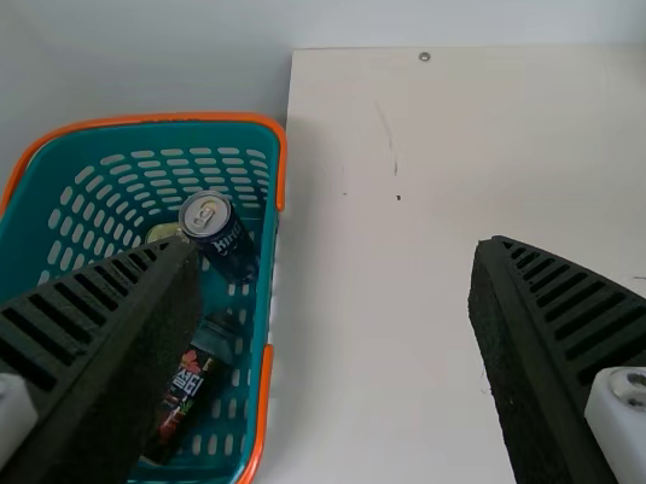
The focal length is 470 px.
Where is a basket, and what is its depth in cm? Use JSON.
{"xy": [94, 184], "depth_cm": 54.5}
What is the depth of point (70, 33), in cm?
57.7
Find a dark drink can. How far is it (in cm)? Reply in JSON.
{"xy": [209, 220], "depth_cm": 48.7}
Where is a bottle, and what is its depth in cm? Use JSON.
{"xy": [207, 359], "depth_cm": 50.3}
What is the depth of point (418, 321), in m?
0.444
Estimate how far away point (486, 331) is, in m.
0.107
